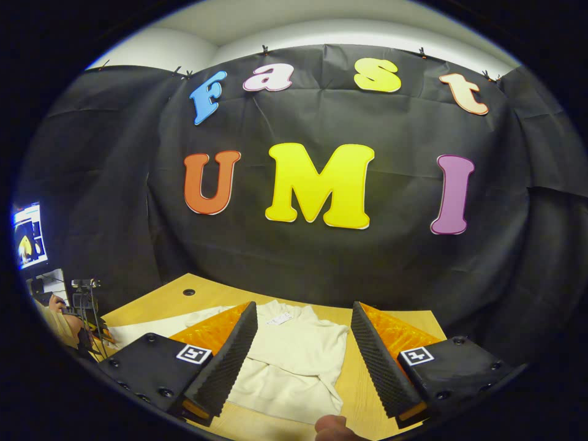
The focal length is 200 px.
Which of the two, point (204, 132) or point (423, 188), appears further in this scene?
point (204, 132)

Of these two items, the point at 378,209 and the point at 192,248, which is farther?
the point at 192,248

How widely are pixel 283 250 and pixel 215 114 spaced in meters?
1.038

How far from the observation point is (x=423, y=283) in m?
0.719

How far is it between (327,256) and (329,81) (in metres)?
1.054

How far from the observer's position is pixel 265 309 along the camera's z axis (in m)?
0.740

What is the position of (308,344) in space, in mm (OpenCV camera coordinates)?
(41, 458, 521)

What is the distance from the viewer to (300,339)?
21.68 inches

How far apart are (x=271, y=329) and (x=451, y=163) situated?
1072 mm

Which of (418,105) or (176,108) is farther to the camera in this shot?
(176,108)

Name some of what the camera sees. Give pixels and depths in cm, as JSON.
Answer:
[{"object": "cream garment", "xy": [292, 361], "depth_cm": 44.4}]

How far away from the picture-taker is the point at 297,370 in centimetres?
40.7

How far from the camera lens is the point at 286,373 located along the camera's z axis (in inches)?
15.62

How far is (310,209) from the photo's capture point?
850mm

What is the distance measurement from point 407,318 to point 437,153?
85.3 cm

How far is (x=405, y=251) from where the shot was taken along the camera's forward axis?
737 millimetres

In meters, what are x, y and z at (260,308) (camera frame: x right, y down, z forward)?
(-0.146, 0.420, 0.748)

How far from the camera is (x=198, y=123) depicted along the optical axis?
3.488 feet
